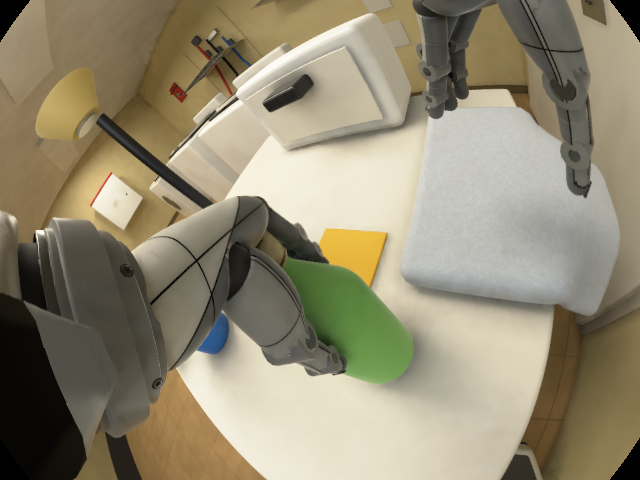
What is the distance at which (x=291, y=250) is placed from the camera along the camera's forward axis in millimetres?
201

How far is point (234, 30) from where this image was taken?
1788 millimetres

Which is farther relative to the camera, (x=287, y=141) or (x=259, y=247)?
(x=287, y=141)

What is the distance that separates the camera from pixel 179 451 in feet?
3.944

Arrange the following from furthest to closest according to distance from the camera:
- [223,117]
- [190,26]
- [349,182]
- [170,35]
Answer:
[170,35], [190,26], [223,117], [349,182]

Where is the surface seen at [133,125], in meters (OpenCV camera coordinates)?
(-4.125, -2.533, 3.351)

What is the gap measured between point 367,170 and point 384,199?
0.339ft

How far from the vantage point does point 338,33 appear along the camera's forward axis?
32.3cm

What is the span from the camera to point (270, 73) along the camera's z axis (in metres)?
0.465

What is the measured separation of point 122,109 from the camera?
3.031 m

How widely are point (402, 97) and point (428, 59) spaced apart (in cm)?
47.6

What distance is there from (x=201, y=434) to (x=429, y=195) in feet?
7.466

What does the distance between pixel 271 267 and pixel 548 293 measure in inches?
10.87

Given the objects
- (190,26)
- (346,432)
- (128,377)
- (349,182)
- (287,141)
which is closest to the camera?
(128,377)

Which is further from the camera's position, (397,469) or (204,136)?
(204,136)

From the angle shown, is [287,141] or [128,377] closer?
[128,377]

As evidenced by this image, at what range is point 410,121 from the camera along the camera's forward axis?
0.487 meters

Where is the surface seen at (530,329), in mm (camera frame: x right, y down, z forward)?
(254, 108, 174)

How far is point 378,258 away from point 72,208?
557.7cm

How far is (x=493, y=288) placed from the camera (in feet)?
0.640

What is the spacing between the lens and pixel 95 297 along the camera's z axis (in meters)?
0.028

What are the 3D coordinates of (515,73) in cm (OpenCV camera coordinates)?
(184.1, -156.8, 113.2)

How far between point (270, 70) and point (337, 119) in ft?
0.733
